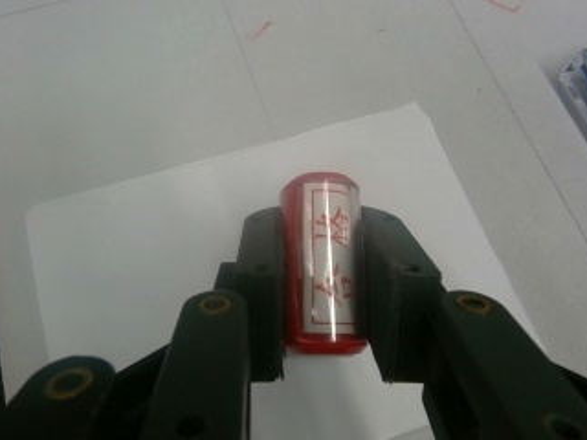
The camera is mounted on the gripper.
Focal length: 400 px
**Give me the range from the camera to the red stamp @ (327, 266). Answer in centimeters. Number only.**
9.0

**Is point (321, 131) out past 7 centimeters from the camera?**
Yes

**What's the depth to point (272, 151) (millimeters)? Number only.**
146

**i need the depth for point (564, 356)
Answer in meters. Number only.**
0.131

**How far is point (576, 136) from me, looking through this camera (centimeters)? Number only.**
15.4

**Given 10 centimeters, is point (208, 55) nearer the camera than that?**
No

